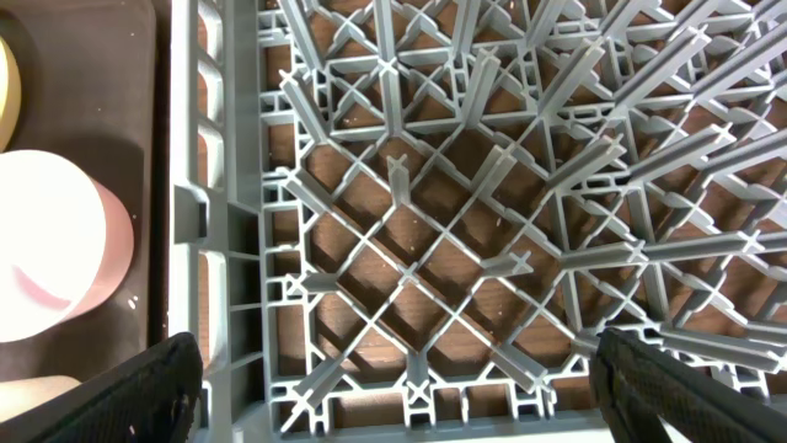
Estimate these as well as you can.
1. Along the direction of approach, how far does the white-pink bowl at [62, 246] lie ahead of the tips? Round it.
~0.18 metres.
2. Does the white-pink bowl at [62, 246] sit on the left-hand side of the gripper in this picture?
Yes.
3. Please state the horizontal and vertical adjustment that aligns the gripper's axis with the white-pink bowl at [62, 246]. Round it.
0.24 metres left and 0.07 metres down.
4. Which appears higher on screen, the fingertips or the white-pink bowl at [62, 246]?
The white-pink bowl at [62, 246].
